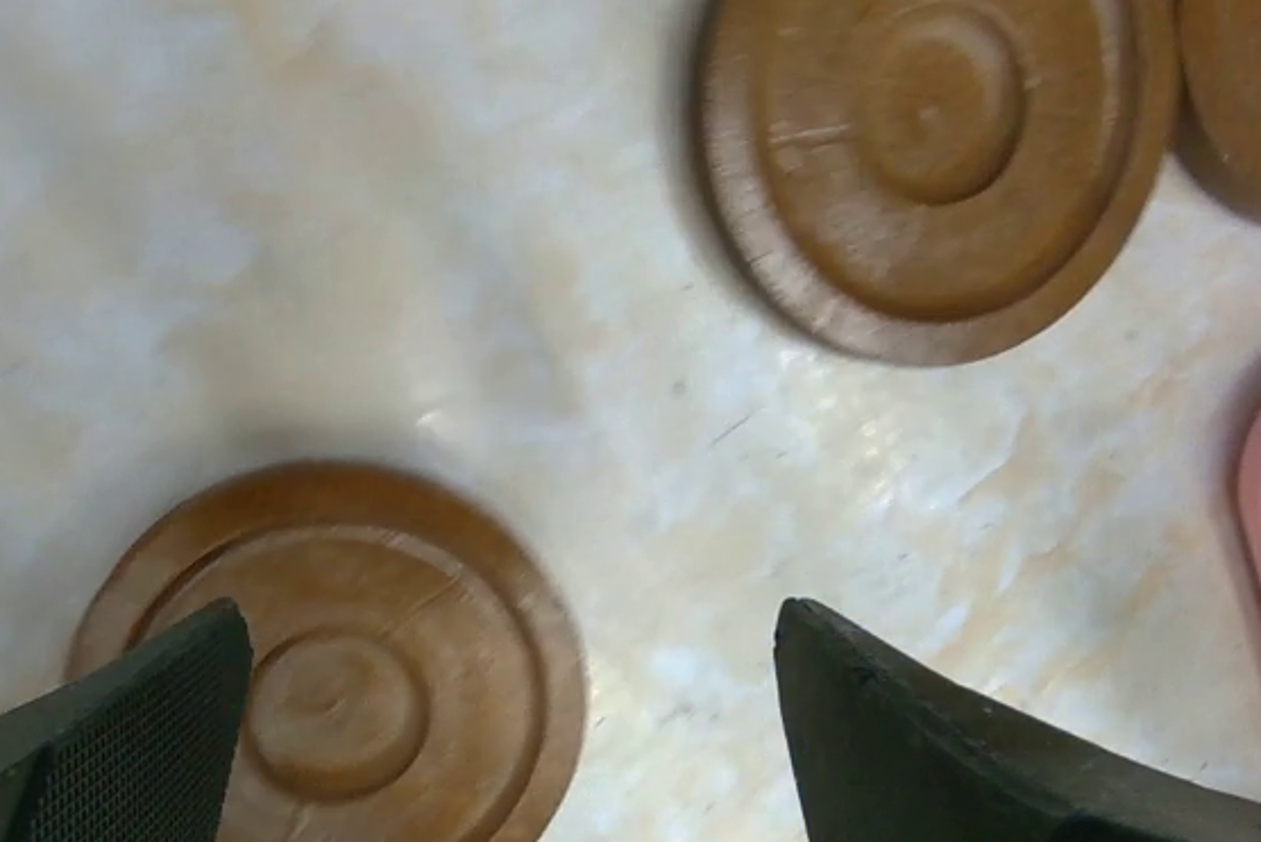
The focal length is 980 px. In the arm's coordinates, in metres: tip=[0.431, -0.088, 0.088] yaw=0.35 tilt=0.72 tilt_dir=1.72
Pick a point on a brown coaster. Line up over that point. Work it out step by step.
Brown coaster: pixel (418, 702)
Going straight down, the gripper lands at: (464, 544)
Error right in the image ≈ -0.010 m
Error up in the image ≈ -0.036 m
Image right, in the arm's axes = (cos(yaw), sin(yaw)) = (cos(0.35), sin(0.35)) = (0.939, 0.343)
Image up, in the arm's axes = (-sin(yaw), cos(yaw)) = (-0.343, 0.939)
Move = error right × image right + error up × image up = -0.010 × (0.939, 0.343) + (-0.036) × (-0.343, 0.939) = (0.003, -0.037) m
Goal = tip + move = (0.431, -0.088) + (0.003, -0.037) = (0.434, -0.125) m
Distance to move = √(0.003² + (-0.037)²) = 0.037 m
Lined up to begin with (within 0.02 m)? 0.037 ≥ 0.02, so no
